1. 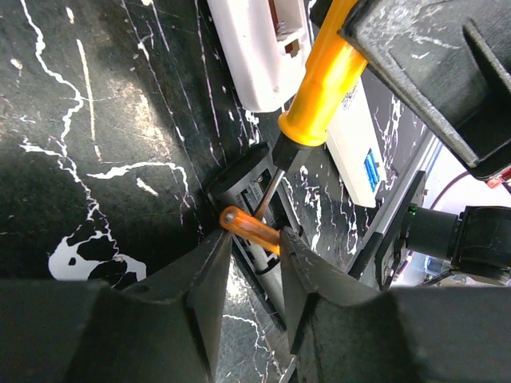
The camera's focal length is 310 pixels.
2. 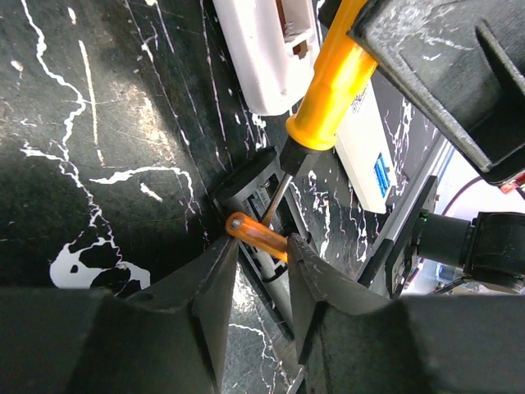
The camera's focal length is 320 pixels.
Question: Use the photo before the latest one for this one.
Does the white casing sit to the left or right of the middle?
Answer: right

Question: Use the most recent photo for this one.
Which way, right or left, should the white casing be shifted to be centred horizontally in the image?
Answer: left

